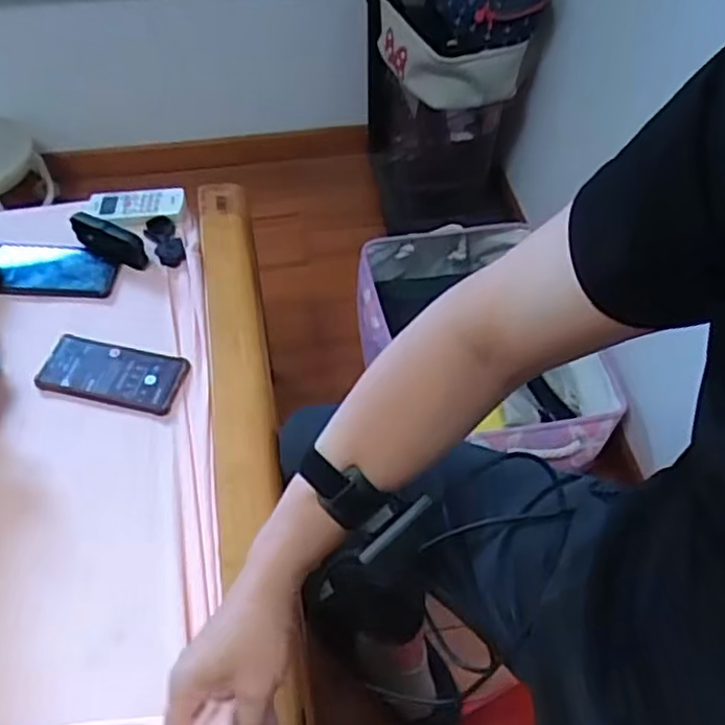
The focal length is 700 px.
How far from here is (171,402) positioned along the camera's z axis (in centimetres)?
80.0

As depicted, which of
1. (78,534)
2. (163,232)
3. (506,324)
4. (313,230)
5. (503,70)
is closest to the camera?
(506,324)

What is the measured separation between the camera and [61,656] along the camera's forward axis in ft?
2.133

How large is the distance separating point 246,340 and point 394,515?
0.414 metres

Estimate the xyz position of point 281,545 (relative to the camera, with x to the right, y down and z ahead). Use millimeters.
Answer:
(-55, 124, 473)

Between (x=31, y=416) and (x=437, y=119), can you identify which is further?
(x=437, y=119)

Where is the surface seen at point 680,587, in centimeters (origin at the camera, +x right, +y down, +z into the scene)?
(15.4, 10.9, 34.0)

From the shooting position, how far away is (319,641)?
93.2cm

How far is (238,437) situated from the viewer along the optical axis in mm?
747

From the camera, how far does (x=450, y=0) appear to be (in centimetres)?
126.6

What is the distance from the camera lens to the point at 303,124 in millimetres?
2340

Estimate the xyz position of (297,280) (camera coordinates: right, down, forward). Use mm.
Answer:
(-161, -202, 1725)

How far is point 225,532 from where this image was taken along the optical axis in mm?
669

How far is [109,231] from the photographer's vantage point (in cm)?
90.9

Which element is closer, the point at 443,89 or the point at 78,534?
the point at 78,534

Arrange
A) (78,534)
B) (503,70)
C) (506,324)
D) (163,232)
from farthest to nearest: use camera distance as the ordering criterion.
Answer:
(503,70) > (163,232) > (78,534) > (506,324)

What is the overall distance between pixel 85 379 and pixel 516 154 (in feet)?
3.685

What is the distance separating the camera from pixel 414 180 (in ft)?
5.329

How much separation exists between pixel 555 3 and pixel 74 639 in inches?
52.14

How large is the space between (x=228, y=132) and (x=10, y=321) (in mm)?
1535

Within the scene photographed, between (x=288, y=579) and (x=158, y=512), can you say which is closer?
(x=288, y=579)

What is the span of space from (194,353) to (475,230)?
758 mm

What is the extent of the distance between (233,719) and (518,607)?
0.835ft
